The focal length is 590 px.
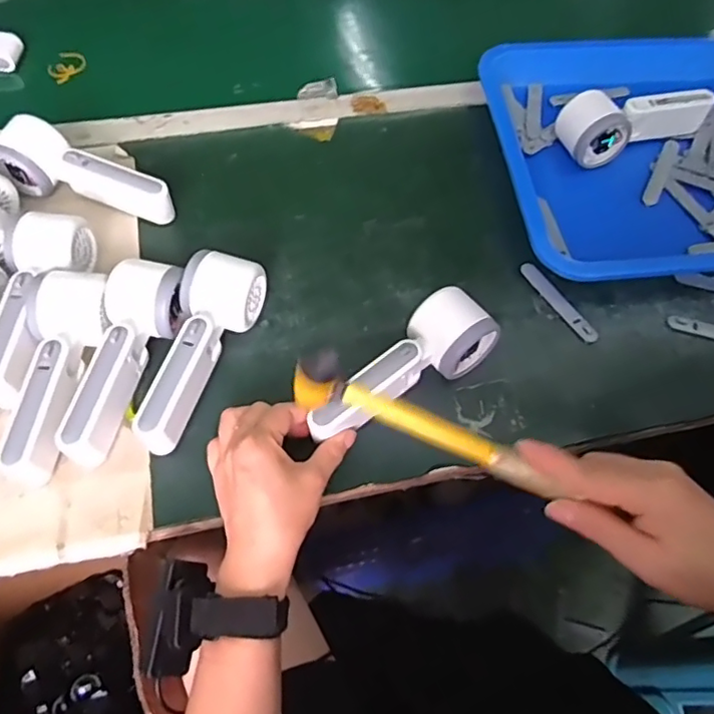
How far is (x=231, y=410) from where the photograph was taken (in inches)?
17.17

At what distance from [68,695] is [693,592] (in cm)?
89.3

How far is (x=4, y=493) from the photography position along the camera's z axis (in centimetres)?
42.7

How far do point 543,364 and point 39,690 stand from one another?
0.85m

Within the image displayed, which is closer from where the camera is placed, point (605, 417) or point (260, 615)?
point (260, 615)

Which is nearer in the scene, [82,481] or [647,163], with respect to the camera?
[82,481]

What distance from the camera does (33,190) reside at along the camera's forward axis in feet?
1.83

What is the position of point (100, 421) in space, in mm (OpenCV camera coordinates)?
(-185, 47, 426)

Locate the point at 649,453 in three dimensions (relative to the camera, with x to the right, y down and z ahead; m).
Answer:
(0.290, 0.096, 0.580)

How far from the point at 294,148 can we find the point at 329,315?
0.21 m

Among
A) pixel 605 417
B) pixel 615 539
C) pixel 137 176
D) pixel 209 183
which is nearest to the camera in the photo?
pixel 615 539

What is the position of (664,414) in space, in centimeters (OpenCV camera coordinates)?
(25.3, 4.7, 48.1)

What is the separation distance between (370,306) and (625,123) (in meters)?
0.32

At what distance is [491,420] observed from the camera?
0.47 m

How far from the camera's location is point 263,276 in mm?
495

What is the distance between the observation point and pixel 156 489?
1.429 ft

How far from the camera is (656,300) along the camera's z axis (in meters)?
0.54

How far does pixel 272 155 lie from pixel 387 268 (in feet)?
0.61

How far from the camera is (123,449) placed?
446 millimetres

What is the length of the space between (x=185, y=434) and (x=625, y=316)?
0.39m

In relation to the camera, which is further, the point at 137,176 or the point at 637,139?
the point at 637,139

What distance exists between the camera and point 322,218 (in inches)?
22.85

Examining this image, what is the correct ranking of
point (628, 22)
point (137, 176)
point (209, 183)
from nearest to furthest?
1. point (137, 176)
2. point (209, 183)
3. point (628, 22)
